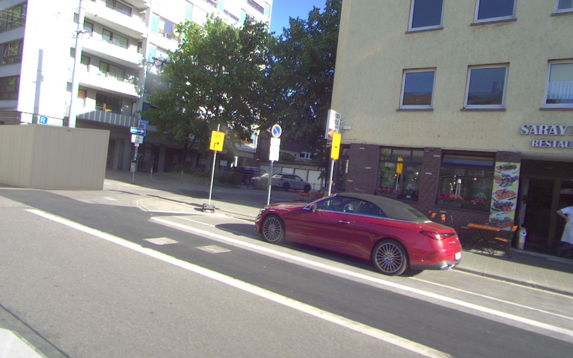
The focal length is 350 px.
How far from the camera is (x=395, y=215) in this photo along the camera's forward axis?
6.82 m

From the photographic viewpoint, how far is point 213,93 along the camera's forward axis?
24.9m

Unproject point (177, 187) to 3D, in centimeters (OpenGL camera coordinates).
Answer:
(-676, -54, -2220)

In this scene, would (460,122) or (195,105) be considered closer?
(460,122)

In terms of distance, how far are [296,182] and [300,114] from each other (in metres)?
12.5

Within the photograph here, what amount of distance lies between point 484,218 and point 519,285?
393 cm

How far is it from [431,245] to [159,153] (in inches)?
1408

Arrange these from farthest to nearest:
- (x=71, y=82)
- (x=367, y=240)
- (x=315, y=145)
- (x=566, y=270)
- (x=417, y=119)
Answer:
1. (x=71, y=82)
2. (x=315, y=145)
3. (x=417, y=119)
4. (x=566, y=270)
5. (x=367, y=240)

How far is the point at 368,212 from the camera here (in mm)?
7289

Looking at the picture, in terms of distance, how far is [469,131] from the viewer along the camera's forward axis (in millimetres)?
10982

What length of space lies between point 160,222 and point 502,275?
831 cm

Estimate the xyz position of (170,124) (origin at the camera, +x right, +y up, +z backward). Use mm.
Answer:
(-9625, 4412, -29786)

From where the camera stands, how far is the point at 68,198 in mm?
11646

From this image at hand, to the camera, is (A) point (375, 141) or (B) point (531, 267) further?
(A) point (375, 141)

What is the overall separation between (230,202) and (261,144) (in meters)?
45.9

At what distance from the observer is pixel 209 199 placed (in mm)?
17179

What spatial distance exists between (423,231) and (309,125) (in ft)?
42.8

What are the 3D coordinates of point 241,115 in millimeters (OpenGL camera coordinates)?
(-3849, 5165, -30034)

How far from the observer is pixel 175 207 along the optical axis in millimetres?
12681

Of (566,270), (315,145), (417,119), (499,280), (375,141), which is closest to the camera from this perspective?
(499,280)

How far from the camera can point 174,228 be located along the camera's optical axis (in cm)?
850

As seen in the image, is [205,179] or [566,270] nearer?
[566,270]

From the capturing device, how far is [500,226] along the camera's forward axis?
405 inches
